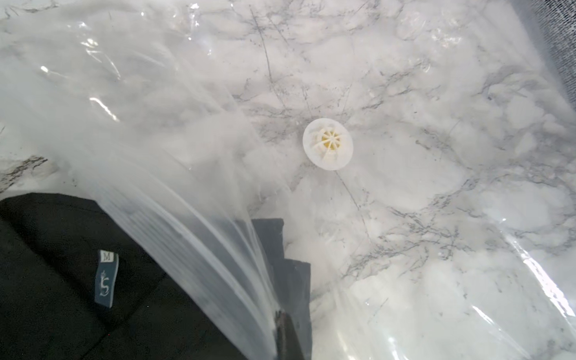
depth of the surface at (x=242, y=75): 0.292 m
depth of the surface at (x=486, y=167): 0.309 m
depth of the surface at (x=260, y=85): 0.292 m
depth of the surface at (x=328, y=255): 0.250 m
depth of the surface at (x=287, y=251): 0.243 m
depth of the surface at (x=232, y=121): 0.271 m
